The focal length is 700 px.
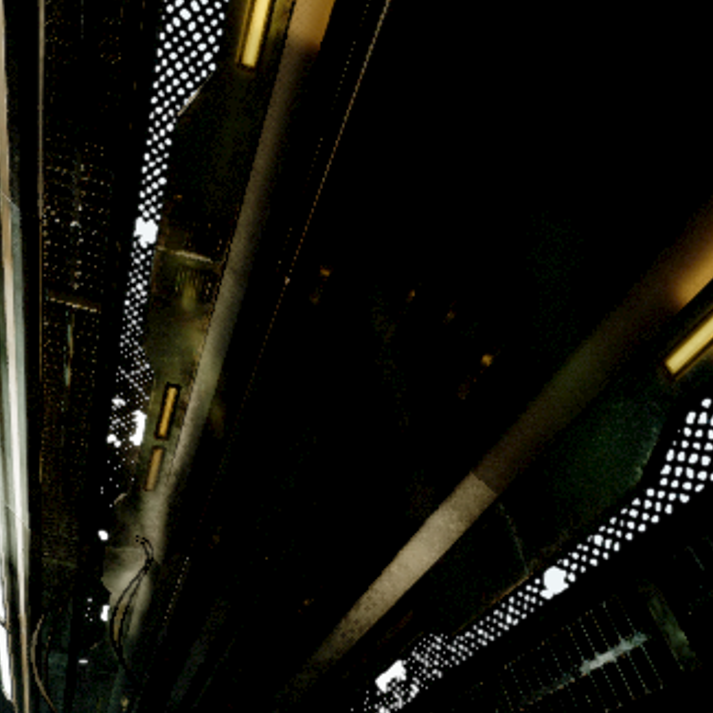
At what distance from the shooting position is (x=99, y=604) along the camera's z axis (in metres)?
7.32

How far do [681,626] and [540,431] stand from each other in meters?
0.90

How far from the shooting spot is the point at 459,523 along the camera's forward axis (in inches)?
143

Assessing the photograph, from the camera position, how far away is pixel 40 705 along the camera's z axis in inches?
391

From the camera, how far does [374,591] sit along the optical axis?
436 centimetres

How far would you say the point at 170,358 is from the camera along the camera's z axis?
4.33 metres

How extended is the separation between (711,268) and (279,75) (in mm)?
1840

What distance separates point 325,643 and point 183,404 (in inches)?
79.9

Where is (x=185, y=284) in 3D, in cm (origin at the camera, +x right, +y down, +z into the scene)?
(-98, -40, 388)

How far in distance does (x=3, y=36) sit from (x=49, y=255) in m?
1.17

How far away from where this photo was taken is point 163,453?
508cm

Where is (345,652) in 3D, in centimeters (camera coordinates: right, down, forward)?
(-10, 210, 492)

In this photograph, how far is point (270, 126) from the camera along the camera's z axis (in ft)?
10.4

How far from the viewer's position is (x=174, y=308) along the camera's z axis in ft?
13.2

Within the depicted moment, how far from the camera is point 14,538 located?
6.43 m

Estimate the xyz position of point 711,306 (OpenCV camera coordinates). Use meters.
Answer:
(1.13, -0.16, 2.40)
